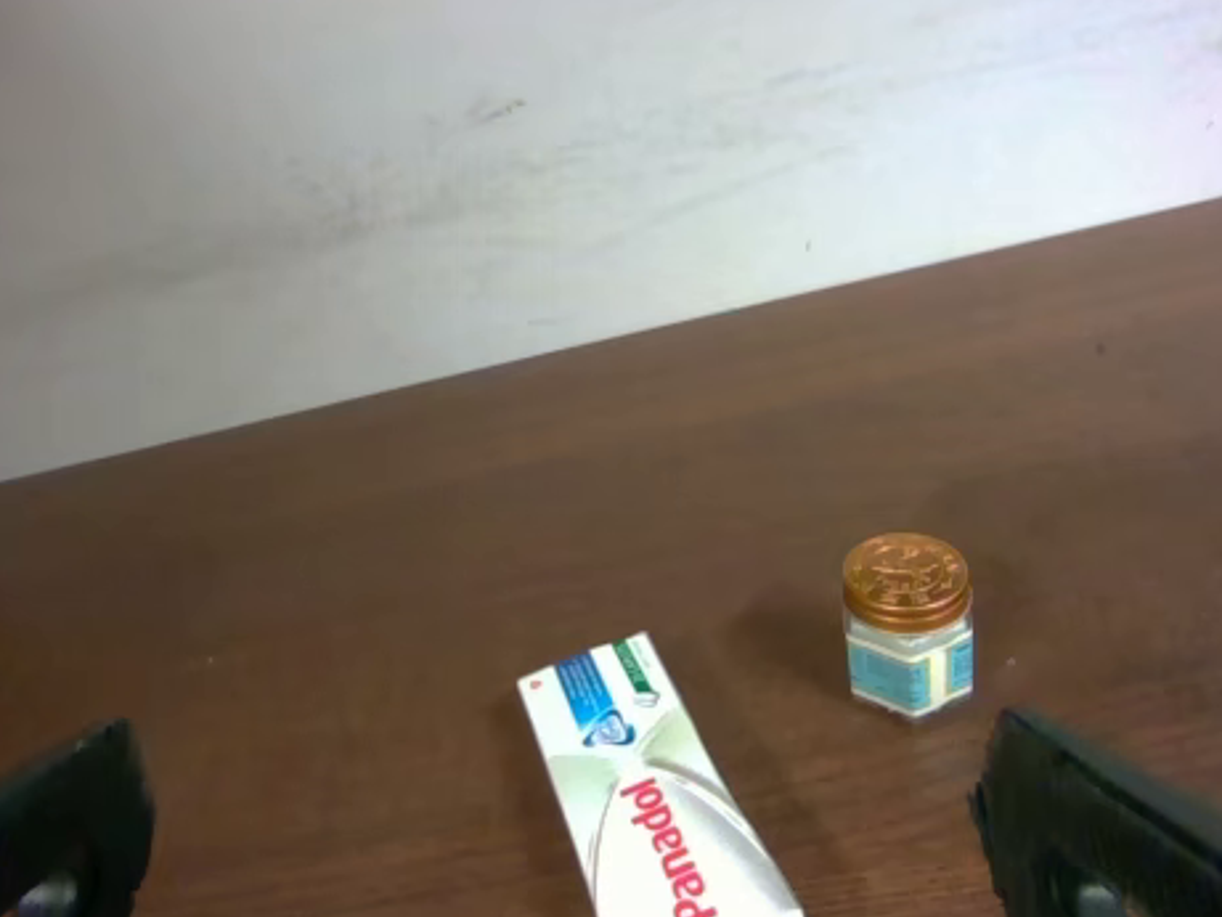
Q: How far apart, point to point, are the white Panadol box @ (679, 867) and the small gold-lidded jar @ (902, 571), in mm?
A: Approx. 116 mm
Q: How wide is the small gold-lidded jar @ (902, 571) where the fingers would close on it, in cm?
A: Approx. 3.9 cm
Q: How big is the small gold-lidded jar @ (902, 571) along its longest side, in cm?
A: Approx. 6.0 cm
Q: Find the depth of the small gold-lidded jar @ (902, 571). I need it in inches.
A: Approx. 10.9 in
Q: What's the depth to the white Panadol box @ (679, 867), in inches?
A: Approx. 9.2 in
